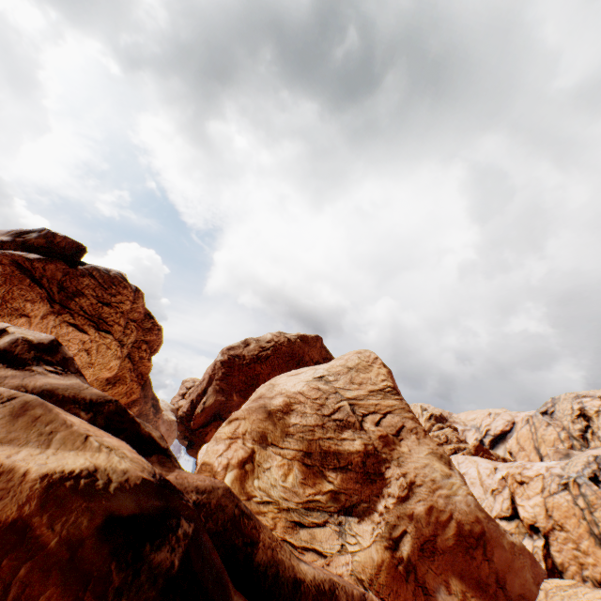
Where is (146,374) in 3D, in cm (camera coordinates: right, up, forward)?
(-1656, -795, 3241)

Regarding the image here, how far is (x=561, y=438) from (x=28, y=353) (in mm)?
97362

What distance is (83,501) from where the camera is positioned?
6.83ft

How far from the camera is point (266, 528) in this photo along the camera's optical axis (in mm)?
5988

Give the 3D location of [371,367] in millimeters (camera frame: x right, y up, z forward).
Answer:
(8796, -8330, 37281)

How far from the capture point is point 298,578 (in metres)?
5.14

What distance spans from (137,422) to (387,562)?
2221 centimetres

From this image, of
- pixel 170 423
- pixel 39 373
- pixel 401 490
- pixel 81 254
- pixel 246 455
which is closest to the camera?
pixel 39 373

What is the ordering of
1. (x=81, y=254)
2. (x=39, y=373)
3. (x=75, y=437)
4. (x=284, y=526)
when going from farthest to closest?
(x=81, y=254) → (x=284, y=526) → (x=39, y=373) → (x=75, y=437)

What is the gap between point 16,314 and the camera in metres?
20.5

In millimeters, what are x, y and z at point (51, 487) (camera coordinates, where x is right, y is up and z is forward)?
(-1731, -1300, 2086)

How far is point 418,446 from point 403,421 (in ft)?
8.93

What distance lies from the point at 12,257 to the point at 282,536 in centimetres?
2825

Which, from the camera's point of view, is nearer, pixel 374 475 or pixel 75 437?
pixel 75 437

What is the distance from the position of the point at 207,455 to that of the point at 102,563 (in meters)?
29.4

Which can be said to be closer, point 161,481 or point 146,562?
point 146,562

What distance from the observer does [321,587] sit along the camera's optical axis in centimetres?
546

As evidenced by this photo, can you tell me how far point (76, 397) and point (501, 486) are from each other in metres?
57.9

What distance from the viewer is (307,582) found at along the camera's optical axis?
5227mm

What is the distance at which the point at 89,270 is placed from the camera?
2673 cm

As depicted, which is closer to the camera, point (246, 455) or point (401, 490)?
point (401, 490)

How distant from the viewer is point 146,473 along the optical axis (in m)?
2.83

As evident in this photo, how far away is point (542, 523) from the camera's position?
35375 millimetres
